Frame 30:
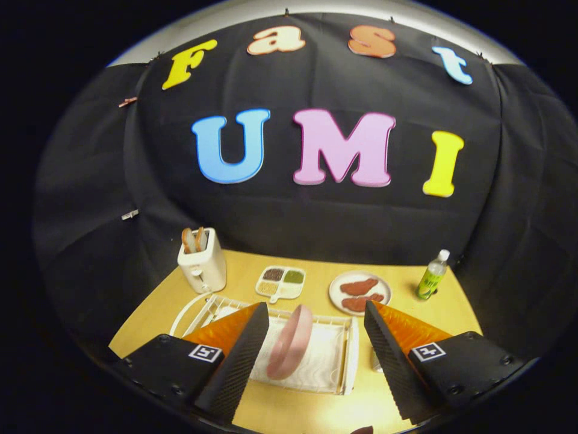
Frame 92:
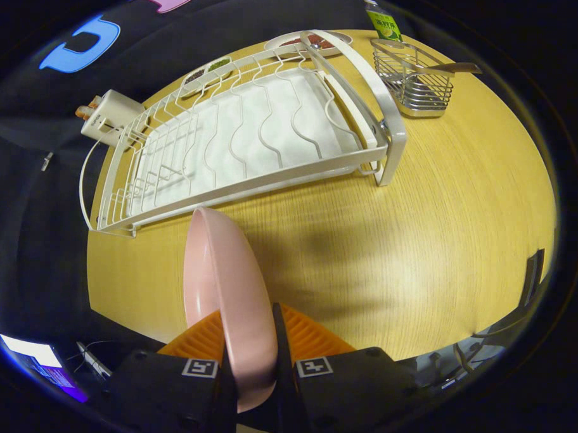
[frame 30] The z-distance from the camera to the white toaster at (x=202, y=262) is 51 cm.
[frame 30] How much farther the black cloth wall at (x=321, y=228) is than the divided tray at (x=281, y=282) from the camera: 13 cm.
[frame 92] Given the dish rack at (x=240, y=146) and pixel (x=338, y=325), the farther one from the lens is the dish rack at (x=240, y=146).
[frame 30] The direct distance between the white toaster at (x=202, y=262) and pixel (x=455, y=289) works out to 82 cm.
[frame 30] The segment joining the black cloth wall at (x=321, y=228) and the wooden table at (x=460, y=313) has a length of 61 cm.
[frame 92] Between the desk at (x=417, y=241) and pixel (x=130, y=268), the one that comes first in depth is the desk at (x=417, y=241).
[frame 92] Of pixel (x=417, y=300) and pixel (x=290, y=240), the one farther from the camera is pixel (x=290, y=240).
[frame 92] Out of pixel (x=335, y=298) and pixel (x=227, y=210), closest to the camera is pixel (x=335, y=298).
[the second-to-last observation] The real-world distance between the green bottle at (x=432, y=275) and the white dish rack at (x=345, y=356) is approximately 33 cm.
